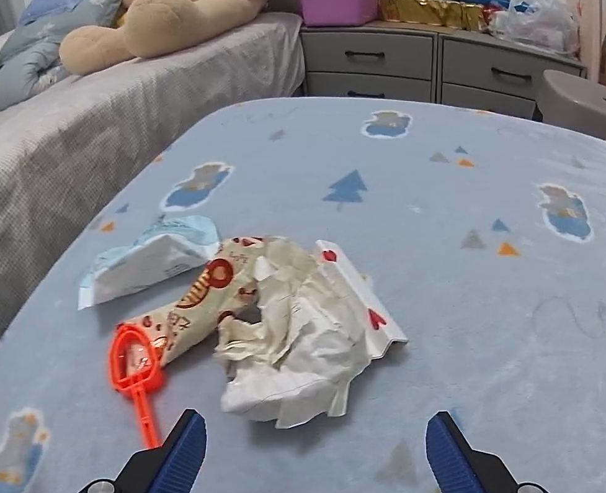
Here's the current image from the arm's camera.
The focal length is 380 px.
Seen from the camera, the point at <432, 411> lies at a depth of 16.9 centimetres.
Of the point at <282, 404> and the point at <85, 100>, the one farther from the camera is the point at <85, 100>.
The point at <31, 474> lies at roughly 15.5 centimetres from the camera.
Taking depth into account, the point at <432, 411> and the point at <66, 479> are 20.6 centimetres apart.
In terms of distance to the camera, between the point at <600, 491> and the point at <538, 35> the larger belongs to the point at <538, 35>.
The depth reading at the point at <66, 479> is 15.4 centimetres.
